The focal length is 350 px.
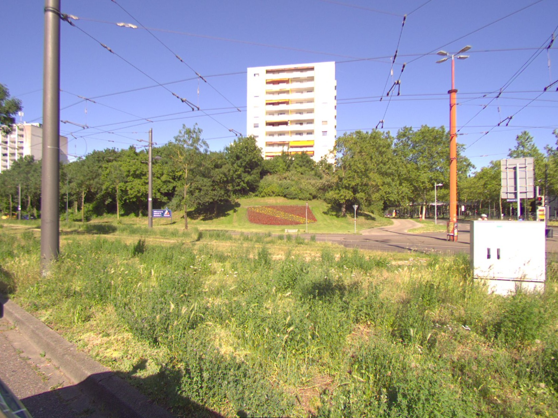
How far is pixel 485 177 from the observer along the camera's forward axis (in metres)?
66.8

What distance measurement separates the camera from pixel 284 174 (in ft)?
195

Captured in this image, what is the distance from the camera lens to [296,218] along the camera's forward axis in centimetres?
4603

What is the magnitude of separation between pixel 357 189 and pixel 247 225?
609 inches

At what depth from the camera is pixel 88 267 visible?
709cm

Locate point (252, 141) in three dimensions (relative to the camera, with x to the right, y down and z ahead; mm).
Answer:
(-4115, -9949, 52814)

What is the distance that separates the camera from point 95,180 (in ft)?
120

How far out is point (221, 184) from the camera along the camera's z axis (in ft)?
150

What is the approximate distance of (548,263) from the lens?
639cm

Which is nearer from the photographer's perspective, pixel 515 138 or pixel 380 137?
pixel 515 138

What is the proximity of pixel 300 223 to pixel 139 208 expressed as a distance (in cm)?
2768

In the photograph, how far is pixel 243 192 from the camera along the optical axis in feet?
179

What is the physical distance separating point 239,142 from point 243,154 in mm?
3239

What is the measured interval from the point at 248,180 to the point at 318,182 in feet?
38.0

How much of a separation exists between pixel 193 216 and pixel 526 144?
52.3 m

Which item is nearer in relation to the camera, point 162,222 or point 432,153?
point 162,222

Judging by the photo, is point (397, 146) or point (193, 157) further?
point (397, 146)

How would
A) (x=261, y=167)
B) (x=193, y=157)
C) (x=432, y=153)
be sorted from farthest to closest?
(x=432, y=153)
(x=261, y=167)
(x=193, y=157)

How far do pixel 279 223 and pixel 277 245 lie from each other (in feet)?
84.9

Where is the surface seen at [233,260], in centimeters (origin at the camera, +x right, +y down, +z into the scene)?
(-141, 154, 1065)

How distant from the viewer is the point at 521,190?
97.5 ft

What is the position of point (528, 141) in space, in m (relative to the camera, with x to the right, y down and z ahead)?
(38.65, -10.15, 55.24)

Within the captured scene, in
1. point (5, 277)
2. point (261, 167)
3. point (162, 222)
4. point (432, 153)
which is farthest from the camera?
point (432, 153)
